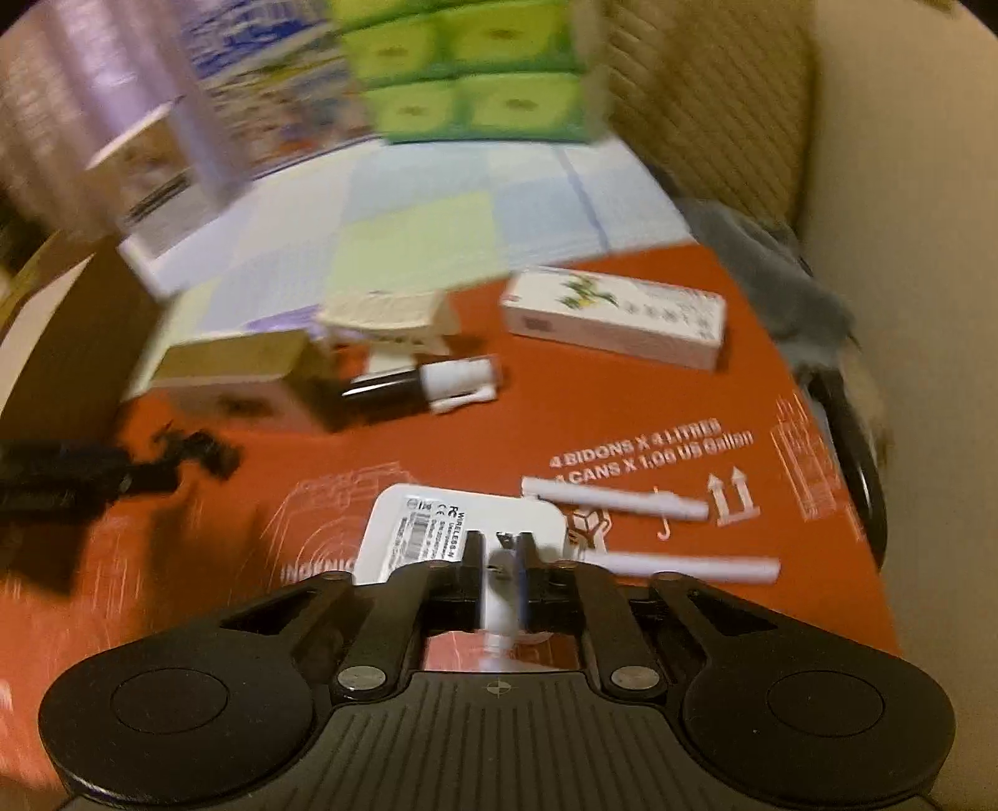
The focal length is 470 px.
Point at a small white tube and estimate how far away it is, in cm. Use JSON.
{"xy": [667, 505], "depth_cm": 21.2}
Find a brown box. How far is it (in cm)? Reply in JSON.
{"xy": [272, 381], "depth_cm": 23.5}
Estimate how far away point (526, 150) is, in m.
0.42
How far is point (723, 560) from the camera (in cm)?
19.5
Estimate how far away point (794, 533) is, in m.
0.19
